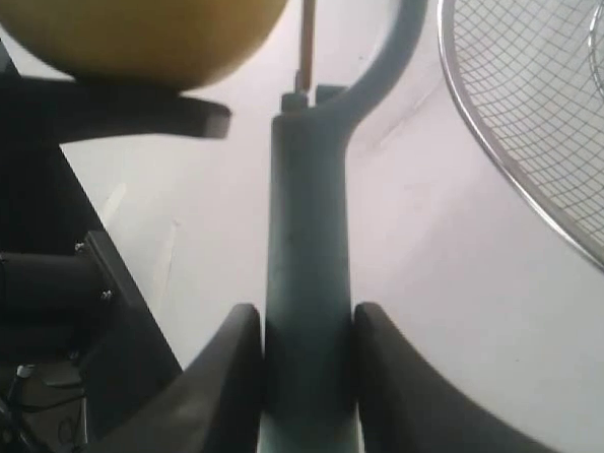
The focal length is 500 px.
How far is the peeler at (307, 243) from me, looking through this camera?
approx. 111 millimeters

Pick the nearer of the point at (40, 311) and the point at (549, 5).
the point at (549, 5)

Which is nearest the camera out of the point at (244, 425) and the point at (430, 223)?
the point at (244, 425)

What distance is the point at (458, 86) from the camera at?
approx. 211 millimeters

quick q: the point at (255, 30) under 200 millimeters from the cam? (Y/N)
Y

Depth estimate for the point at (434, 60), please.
approx. 289 millimeters

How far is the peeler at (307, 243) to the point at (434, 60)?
approx. 218 millimeters

